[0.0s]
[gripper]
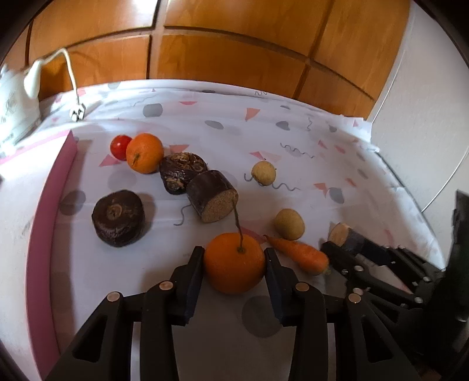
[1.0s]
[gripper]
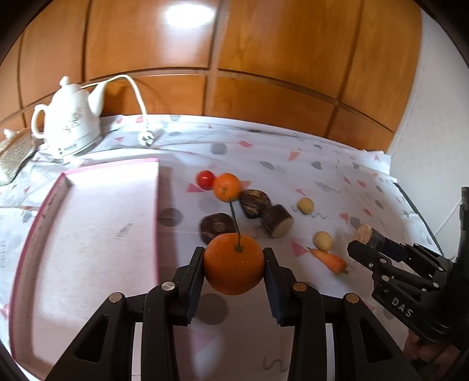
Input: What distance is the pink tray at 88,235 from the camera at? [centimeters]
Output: ~16.8 centimetres
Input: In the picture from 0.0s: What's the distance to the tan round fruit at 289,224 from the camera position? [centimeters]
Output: ~14.8 centimetres
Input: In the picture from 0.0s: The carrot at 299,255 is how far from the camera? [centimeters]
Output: ~13.5 centimetres
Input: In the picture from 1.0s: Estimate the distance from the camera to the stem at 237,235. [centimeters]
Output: ~11.4 centimetres
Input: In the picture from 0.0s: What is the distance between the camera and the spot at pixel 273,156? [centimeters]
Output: ~24.3 centimetres
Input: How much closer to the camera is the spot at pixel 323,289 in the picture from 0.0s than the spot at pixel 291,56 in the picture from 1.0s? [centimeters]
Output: 20.9 centimetres
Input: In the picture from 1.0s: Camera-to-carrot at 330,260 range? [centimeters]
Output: ~19.7 centimetres
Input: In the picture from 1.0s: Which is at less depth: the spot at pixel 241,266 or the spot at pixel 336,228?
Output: The spot at pixel 241,266
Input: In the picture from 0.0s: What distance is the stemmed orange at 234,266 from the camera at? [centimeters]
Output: ~9.8 centimetres
